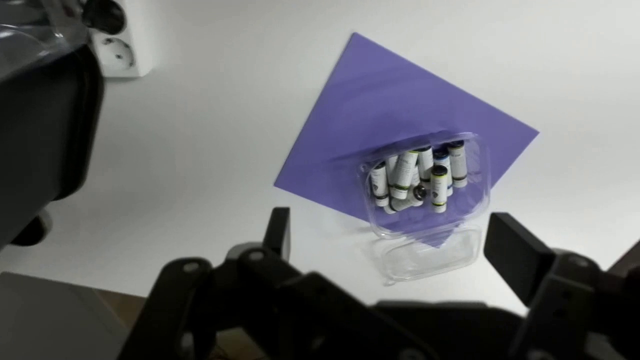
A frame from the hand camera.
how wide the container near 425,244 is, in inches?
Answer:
8.1 inches
